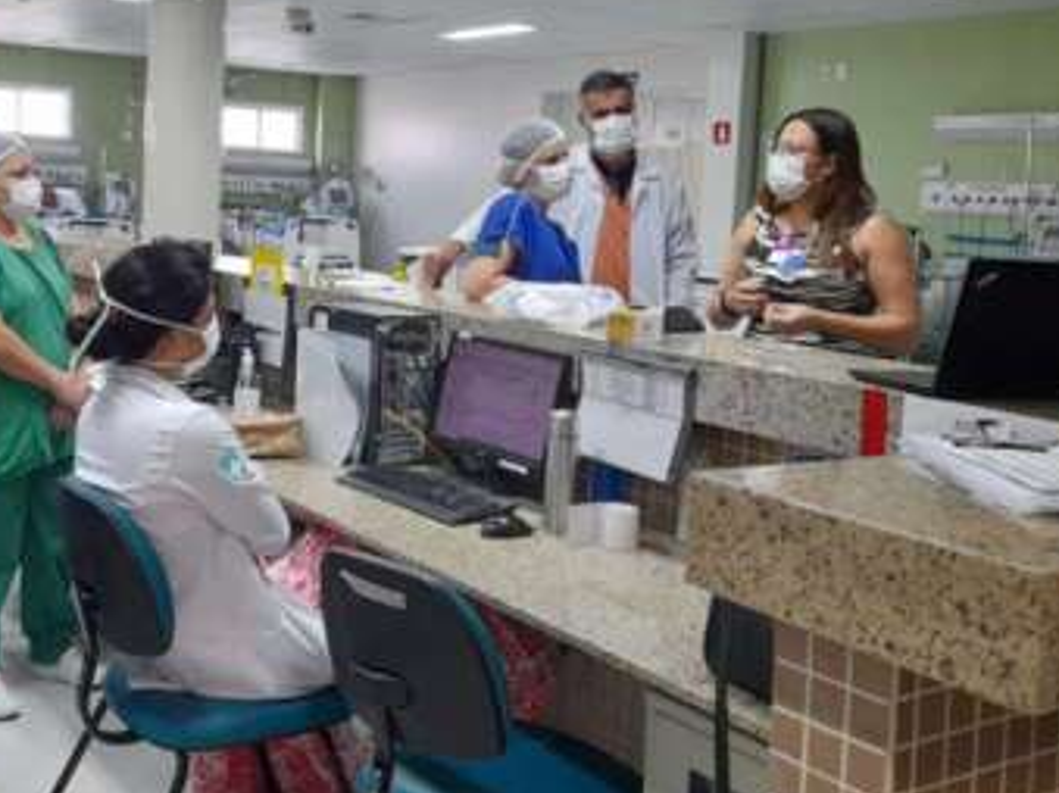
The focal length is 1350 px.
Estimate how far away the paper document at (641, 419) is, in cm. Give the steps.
Edges: (633, 360), (634, 477)
Actual span ≈ 23.5 cm
Apparent span = √((634 − 633)² + (477 − 360)²) = 117 px
Distance = focal length × actual span / apparent span = 1350 × 23.5 / 117 = 271.2 cm
